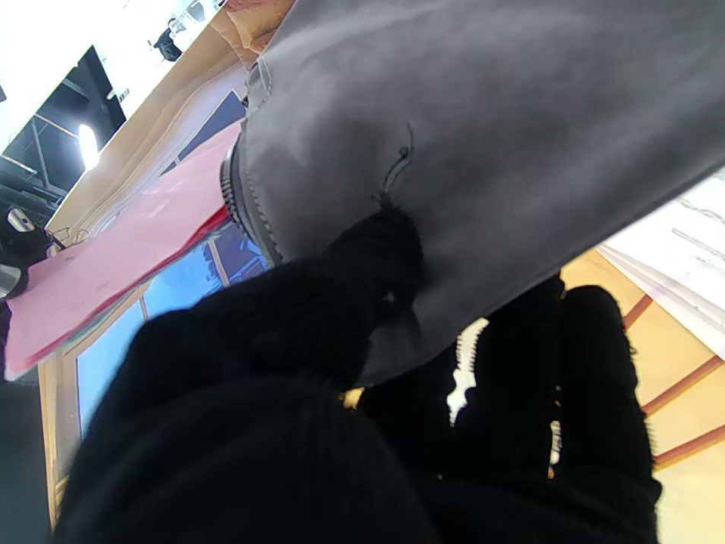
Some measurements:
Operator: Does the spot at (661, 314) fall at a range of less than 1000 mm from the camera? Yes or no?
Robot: yes
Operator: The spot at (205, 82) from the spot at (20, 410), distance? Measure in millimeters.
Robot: ~2389 mm
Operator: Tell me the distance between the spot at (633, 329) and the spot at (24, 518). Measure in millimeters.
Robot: ~2798 mm
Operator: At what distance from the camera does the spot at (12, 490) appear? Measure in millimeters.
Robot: ~2082 mm
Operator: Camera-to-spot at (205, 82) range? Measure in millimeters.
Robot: ~1032 mm
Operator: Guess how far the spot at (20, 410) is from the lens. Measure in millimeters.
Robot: ~2338 mm
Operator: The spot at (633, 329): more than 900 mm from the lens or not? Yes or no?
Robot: no
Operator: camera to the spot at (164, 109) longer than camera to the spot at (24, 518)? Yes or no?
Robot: no
